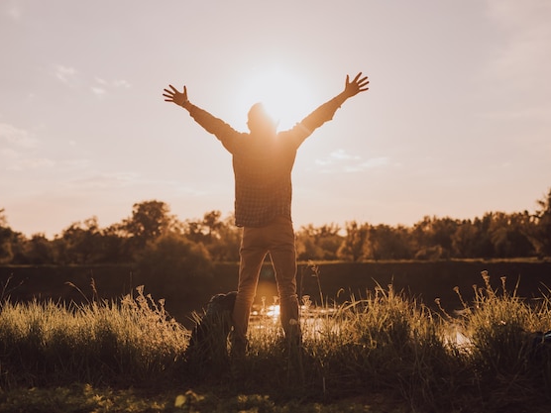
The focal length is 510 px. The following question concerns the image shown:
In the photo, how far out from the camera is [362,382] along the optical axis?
154 inches

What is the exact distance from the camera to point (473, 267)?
42544mm

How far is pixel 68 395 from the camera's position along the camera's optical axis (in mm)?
3743

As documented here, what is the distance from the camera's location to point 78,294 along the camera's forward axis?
44.0m

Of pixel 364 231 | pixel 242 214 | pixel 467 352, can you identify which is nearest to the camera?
pixel 467 352

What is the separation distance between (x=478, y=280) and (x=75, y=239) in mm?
51057

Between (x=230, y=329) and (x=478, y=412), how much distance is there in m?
2.35

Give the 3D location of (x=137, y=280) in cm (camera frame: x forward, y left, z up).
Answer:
(4225, 1155, -621)

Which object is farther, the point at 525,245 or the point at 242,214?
the point at 525,245

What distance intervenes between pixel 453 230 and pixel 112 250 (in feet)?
160

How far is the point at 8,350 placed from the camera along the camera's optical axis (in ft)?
16.0

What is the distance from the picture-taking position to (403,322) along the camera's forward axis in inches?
173

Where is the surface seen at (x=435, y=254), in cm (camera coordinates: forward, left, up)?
(5490, -1721, -512)

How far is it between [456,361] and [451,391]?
1.63ft

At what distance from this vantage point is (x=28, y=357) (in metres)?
4.82

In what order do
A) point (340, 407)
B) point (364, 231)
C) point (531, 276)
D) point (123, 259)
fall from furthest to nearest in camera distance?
point (123, 259) → point (364, 231) → point (531, 276) → point (340, 407)

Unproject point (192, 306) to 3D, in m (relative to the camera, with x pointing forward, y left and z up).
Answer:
(35.58, 5.81, -7.03)

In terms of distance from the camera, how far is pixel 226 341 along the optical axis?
4584 mm

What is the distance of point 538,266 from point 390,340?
43.7 metres

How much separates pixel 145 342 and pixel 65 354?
762mm

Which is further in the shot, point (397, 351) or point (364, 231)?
point (364, 231)

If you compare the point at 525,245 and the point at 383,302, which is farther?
the point at 525,245

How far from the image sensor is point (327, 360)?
421cm
